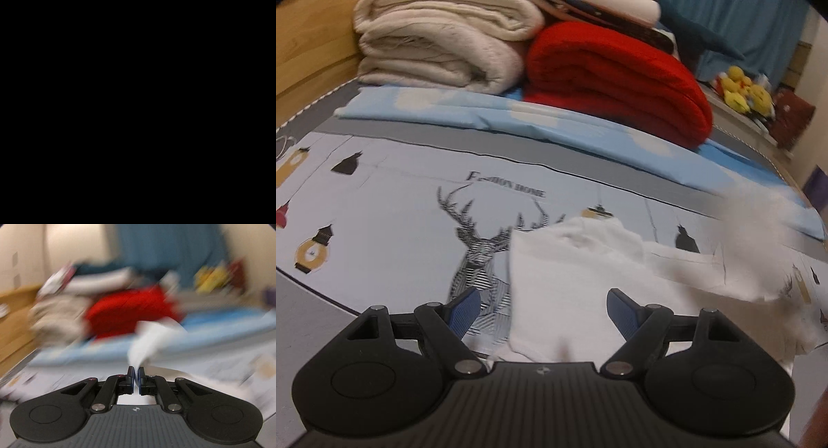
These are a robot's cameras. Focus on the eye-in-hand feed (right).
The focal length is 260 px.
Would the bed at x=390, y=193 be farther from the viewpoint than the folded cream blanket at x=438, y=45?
No.
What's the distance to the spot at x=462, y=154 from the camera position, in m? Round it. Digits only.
0.41
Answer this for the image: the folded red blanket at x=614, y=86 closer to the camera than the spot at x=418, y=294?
No.
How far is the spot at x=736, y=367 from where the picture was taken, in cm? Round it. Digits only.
5
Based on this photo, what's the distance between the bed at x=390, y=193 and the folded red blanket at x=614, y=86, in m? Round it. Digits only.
0.54
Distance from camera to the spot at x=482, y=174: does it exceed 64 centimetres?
No.
